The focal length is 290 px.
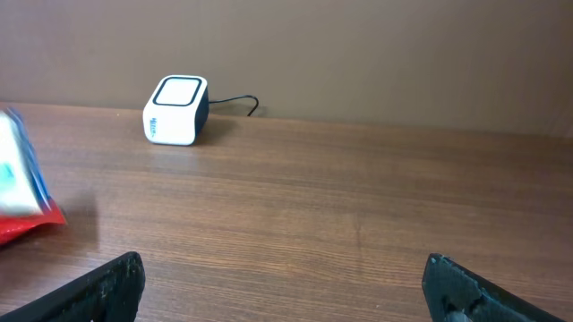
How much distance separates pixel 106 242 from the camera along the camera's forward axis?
1.009 ft

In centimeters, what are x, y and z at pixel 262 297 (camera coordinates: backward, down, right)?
(-26.1, 12.4, -1.9)

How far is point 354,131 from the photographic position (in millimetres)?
570

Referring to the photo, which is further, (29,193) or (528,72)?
(528,72)

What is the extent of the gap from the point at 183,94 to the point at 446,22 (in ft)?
1.56

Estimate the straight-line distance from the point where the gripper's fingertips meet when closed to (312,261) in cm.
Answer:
21.7

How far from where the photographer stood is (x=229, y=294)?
0.26 meters

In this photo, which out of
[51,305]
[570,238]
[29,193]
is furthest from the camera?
[570,238]

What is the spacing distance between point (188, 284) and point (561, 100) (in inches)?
28.25

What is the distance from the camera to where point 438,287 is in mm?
86

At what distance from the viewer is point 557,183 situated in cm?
43.8

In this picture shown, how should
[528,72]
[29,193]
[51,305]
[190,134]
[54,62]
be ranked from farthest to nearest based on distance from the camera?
[54,62] > [528,72] > [190,134] > [29,193] > [51,305]

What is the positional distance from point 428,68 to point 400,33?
0.284 ft

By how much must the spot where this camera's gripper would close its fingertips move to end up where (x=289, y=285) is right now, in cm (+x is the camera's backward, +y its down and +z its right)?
(-17.7, 8.3, 0.6)

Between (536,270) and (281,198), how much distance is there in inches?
11.24

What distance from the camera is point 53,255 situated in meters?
0.29

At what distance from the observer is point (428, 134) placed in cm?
56.6

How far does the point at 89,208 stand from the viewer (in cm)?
35.2

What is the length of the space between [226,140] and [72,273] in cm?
29.8

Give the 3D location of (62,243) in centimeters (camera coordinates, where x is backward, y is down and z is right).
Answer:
(-30.4, 8.8, -23.4)

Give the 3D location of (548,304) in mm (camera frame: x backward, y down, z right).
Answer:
(-266, 133, 244)

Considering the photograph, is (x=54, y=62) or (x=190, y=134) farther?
(x=54, y=62)

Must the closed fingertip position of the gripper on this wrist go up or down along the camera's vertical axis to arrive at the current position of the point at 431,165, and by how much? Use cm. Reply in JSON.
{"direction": "up", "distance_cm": 2.7}

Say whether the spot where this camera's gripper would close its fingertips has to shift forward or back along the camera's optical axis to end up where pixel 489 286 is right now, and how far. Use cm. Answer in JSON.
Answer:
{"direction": "back", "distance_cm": 2.6}

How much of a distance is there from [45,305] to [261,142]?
458mm

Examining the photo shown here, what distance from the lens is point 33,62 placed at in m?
0.62

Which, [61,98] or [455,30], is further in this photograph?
[61,98]
